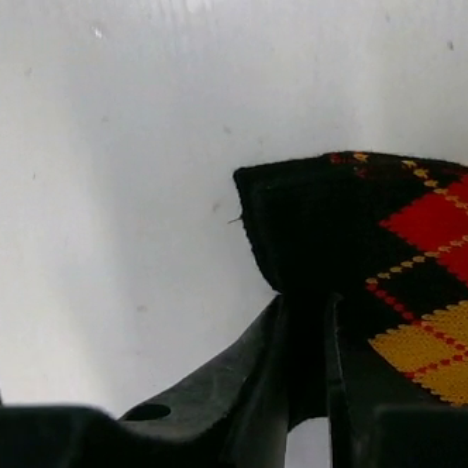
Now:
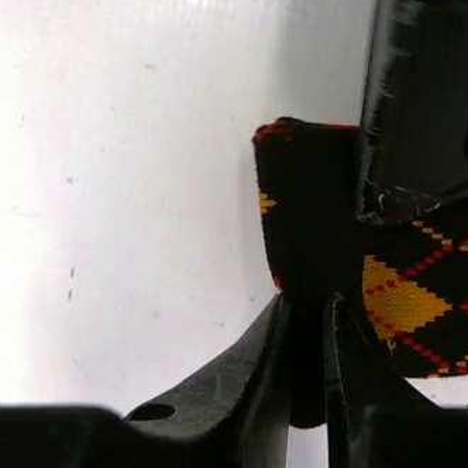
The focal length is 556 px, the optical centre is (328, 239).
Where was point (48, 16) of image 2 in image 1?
[29, 292]
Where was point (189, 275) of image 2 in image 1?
hidden
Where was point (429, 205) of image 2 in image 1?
moved
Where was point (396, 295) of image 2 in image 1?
hidden
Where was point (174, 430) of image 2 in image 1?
on the gripper
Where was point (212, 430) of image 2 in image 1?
on the gripper
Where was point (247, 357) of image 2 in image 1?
on the gripper
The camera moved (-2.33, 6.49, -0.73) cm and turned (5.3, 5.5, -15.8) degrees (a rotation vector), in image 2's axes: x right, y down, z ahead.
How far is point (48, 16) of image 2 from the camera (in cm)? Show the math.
In image 1: (29, 292)
Lens distortion: small
Corrected for the turn = (29, 292) rotated by (-5.3, -5.5, 15.8) degrees = (-56, 251)
Shift in y = 251 − 16 = 235 px
Pixels from centre = 251 − 239 = 12 px
Depth = (focal length × move down − pixels from centre × move ahead) / shift = (556 × 6.49 − 12 × (-0.73)) / 235 = (3608.44 − (-8.76)) / 235 = 3617.2 / 235 = 15.4 cm
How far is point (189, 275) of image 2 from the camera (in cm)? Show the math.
In image 1: hidden, so can't triangulate
Depth by eye ≈ 17.5 cm
